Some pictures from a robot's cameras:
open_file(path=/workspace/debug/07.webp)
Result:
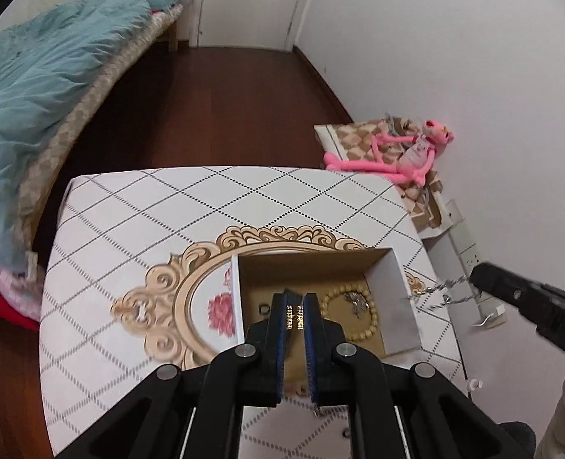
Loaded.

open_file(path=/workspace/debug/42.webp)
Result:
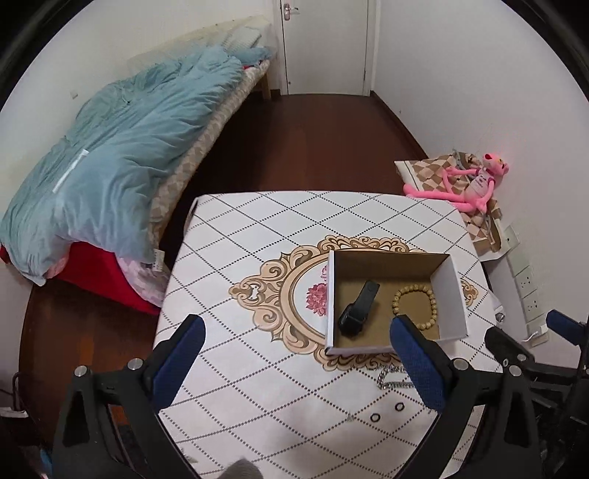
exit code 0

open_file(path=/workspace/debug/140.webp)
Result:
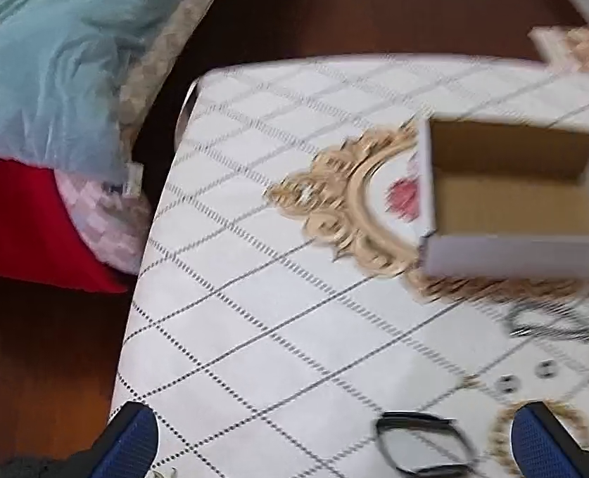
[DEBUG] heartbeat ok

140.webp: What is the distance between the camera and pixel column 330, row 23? Somewhere near 53.7 inches.
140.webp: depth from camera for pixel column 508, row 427 Maybe 10.6 inches.
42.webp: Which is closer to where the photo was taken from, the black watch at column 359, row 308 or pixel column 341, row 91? The black watch at column 359, row 308 is closer.
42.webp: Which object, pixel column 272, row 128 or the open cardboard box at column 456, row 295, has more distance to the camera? Pixel column 272, row 128 is the more distant one.
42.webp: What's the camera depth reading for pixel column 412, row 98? Looks like 45.1 inches.
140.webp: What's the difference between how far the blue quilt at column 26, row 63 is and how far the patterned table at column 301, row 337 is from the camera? Estimated 3.6 inches.
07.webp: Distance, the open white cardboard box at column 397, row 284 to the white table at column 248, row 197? About 9.0 inches.
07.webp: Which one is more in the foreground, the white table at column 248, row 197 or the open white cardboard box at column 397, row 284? It's the open white cardboard box.
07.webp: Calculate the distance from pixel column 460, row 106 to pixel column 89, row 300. ~40.6 inches
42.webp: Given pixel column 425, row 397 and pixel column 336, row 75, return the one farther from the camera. Pixel column 336, row 75.
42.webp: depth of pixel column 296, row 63 65.3 inches from the camera.
